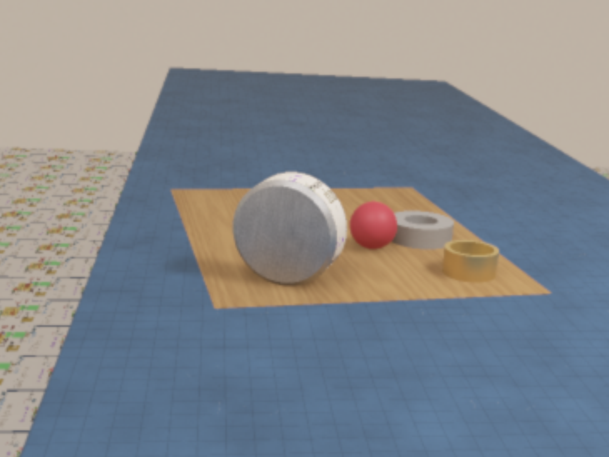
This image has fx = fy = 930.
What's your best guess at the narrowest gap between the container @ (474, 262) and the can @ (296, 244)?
3.6 inches
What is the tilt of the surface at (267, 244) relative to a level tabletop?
90°
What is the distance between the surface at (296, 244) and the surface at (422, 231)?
6.5 inches
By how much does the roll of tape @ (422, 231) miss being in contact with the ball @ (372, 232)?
0.3 inches
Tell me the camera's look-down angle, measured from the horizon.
16°
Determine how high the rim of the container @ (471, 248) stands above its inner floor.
0.8 inches
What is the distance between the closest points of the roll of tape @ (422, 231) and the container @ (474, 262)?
1.8 inches
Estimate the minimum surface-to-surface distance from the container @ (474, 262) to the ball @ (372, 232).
2.1 inches
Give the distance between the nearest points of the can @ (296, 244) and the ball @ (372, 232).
2.9 inches
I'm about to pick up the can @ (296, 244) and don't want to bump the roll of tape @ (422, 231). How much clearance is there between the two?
4.7 inches
